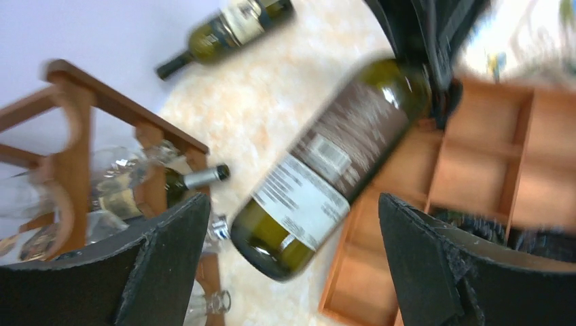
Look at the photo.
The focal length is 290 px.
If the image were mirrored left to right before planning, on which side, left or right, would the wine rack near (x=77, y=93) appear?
right

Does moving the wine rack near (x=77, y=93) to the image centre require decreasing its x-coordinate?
no

